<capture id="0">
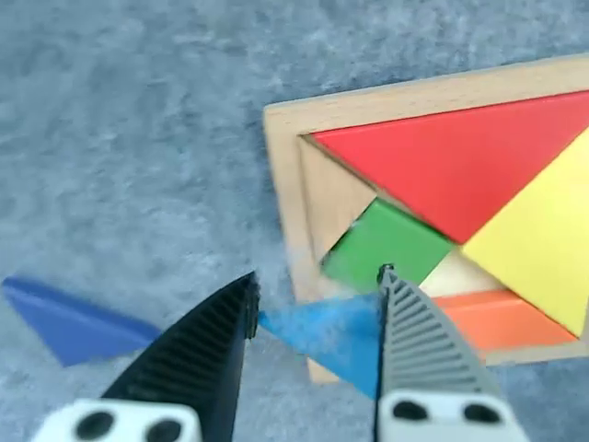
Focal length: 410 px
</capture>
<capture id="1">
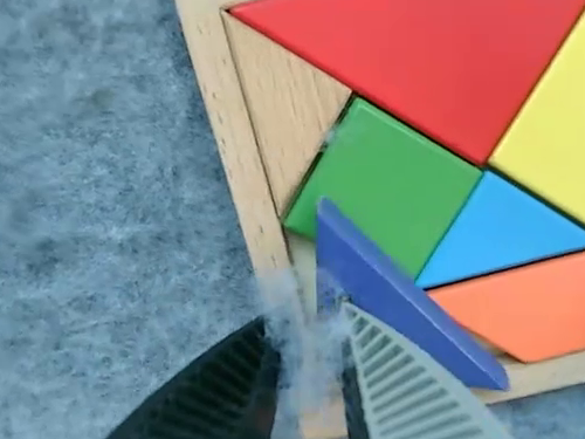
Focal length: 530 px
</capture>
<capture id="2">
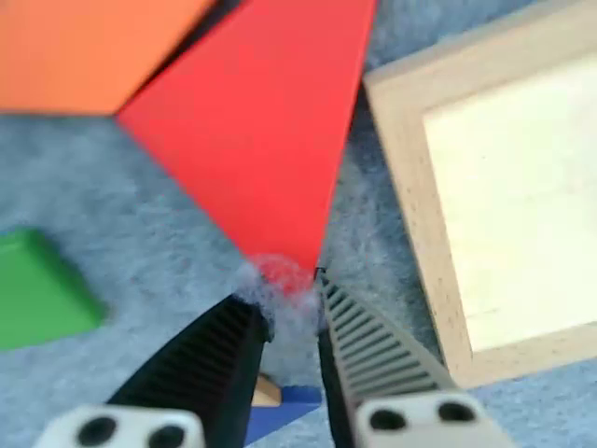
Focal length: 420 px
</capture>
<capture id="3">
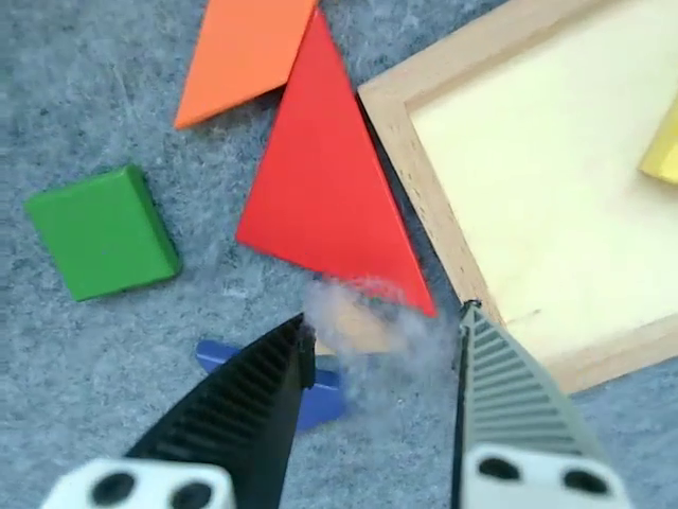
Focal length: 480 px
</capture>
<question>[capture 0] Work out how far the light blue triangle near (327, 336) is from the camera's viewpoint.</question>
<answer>4.7 in</answer>
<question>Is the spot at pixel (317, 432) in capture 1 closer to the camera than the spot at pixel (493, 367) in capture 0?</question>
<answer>yep</answer>
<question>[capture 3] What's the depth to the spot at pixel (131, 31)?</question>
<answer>5.2 in</answer>
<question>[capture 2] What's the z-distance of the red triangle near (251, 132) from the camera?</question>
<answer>3.5 in</answer>
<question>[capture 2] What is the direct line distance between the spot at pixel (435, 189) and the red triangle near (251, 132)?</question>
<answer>1.8 in</answer>
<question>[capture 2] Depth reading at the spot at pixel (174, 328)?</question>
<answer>5.5 in</answer>
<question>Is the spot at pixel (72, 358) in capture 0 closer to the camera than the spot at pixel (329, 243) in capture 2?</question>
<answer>nope</answer>
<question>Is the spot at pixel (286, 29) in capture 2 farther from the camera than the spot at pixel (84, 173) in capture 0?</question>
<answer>nope</answer>
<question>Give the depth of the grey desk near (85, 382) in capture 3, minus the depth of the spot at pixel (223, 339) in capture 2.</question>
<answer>2.9 in</answer>
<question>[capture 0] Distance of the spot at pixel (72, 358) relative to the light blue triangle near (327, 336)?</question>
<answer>5.0 in</answer>
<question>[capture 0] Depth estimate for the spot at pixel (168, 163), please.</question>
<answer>5.8 in</answer>
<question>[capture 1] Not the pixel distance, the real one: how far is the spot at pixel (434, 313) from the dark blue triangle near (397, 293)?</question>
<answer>0.4 in</answer>
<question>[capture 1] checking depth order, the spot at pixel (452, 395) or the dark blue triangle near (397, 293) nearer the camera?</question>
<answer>the spot at pixel (452, 395)</answer>
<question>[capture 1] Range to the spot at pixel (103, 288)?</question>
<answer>5.5 in</answer>
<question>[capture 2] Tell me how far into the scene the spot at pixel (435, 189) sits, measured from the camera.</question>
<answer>4.0 in</answer>
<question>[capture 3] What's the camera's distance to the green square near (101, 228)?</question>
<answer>5.6 in</answer>
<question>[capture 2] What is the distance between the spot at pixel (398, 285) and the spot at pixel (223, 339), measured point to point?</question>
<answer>2.3 in</answer>
